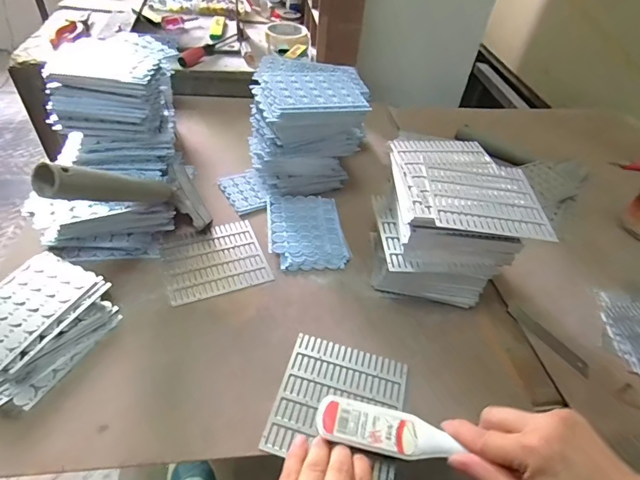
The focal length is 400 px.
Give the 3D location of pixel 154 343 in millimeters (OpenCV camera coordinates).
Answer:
(-156, 98, 378)

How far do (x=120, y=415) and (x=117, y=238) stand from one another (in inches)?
8.06

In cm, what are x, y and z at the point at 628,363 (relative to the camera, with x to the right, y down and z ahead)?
(31.7, 12.7, 41.2)

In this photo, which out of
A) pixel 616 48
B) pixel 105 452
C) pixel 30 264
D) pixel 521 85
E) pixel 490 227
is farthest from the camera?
pixel 521 85

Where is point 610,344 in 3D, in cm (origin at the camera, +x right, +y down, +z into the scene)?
(31.1, 11.2, 43.0)

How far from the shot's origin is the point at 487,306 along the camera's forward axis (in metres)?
0.457

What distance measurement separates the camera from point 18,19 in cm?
197.1

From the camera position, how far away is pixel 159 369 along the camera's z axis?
1.191ft

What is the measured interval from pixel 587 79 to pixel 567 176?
596 mm

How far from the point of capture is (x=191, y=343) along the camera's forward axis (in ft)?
1.257

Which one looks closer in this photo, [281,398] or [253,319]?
[281,398]

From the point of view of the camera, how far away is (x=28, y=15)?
77.46 inches

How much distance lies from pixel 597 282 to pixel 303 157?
0.396 m

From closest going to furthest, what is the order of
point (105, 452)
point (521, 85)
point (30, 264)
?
point (105, 452), point (30, 264), point (521, 85)

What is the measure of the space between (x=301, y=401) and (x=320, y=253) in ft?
0.569

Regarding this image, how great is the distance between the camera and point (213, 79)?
736mm

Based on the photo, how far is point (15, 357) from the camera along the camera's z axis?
0.328 m

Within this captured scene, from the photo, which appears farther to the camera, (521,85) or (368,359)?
(521,85)

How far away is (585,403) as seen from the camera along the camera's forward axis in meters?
0.381

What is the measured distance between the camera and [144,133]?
0.487 m

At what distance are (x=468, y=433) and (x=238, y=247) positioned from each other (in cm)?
30.5

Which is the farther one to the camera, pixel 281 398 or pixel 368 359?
pixel 368 359

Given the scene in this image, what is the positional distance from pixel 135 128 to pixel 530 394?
20.37 inches
